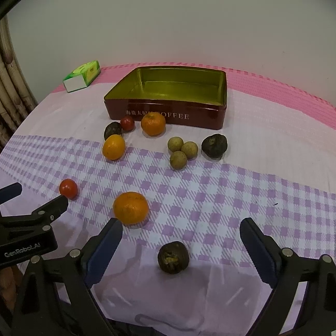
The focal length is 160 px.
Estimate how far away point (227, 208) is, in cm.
18.9
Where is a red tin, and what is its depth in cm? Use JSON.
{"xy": [200, 117], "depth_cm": 25.4}
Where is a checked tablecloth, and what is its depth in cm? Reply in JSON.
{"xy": [260, 181], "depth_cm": 20.9}
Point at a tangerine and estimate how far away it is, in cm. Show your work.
Position in the image: (153, 123)
Opposite edges: (140, 124), (165, 124)
Size in the image = 165 - 140 = 25 px
True size ≈ 4.1 cm
Distance from the camera = focal length · true size / size in the image = 160 · 4.1 / 25 = 26.2 cm
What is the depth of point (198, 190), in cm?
20.4
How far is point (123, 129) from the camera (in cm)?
26.1
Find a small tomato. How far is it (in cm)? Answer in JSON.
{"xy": [127, 123], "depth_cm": 25.4}
